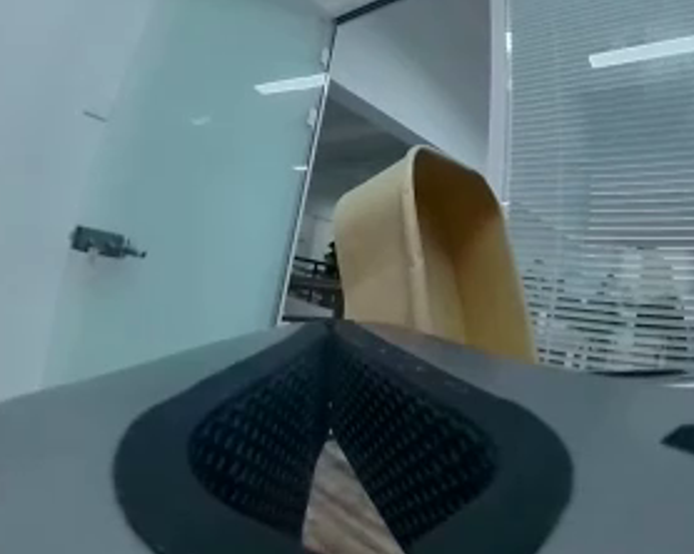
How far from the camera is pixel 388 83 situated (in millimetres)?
2608

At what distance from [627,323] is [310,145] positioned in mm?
1561

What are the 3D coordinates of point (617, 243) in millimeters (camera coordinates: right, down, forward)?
(781, -49, 991)

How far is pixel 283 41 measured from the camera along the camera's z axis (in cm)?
161.7

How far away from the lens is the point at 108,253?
1.191 m

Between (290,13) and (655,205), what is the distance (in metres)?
1.818

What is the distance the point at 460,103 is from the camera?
10.785 ft

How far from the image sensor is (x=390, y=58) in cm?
257.4

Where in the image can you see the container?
(433, 250)

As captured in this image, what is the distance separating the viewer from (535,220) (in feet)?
3.754

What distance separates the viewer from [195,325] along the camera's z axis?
1.585 metres

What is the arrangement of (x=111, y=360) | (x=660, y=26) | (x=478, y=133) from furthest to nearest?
1. (x=478, y=133)
2. (x=111, y=360)
3. (x=660, y=26)

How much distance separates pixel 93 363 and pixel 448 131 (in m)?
3.287

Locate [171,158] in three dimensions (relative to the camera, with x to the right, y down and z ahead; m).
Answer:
(-0.706, -0.439, 1.361)

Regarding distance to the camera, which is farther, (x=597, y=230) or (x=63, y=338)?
(x=63, y=338)

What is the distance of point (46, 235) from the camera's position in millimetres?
1149

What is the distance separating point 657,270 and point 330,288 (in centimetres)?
194.5

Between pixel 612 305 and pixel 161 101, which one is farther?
pixel 161 101
